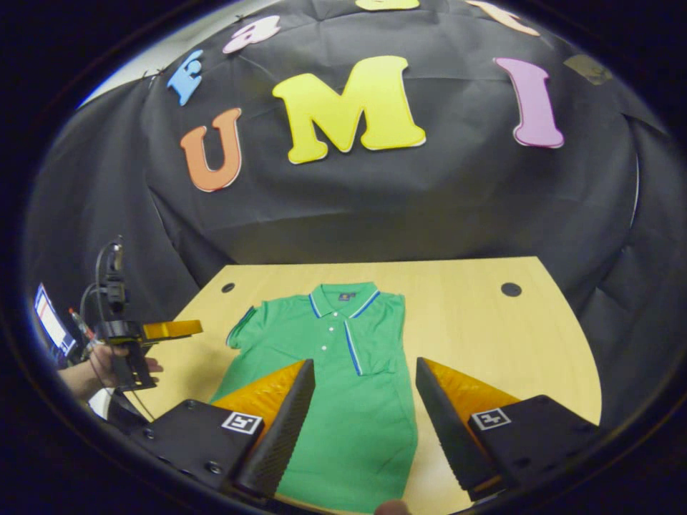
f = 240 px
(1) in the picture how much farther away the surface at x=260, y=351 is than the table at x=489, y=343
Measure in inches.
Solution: roughly 4.4 inches
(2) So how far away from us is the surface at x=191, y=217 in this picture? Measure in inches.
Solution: roughly 29.6 inches
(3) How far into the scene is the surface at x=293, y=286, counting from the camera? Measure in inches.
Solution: roughly 25.8 inches
